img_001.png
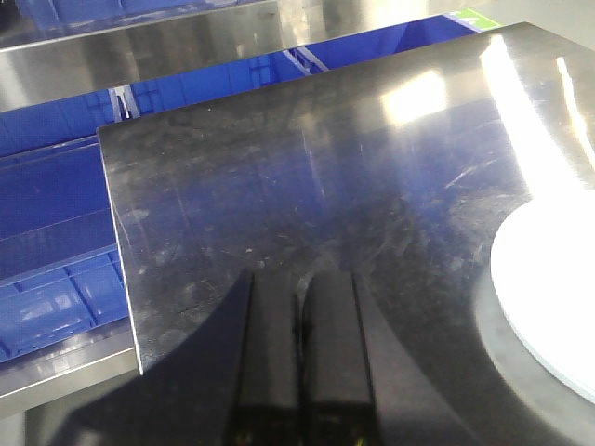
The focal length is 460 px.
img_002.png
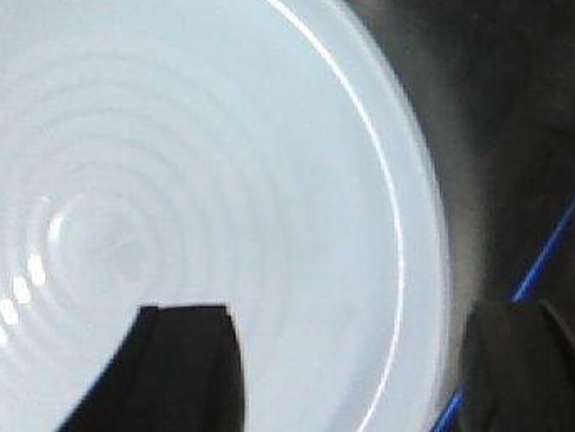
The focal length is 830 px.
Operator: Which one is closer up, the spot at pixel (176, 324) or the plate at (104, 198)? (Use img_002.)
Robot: the spot at pixel (176, 324)
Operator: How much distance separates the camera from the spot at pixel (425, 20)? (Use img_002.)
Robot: approximately 188 mm
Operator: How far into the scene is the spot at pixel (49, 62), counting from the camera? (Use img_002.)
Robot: approximately 222 mm
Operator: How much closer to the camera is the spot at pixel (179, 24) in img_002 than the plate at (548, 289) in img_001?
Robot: 114 mm
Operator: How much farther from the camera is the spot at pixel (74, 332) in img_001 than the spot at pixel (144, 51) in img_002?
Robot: 568 mm
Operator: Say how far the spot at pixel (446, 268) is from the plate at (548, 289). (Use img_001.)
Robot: approximately 67 mm
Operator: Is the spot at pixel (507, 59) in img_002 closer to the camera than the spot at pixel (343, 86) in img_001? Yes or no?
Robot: yes
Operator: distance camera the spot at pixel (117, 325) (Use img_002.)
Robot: approximately 226 mm
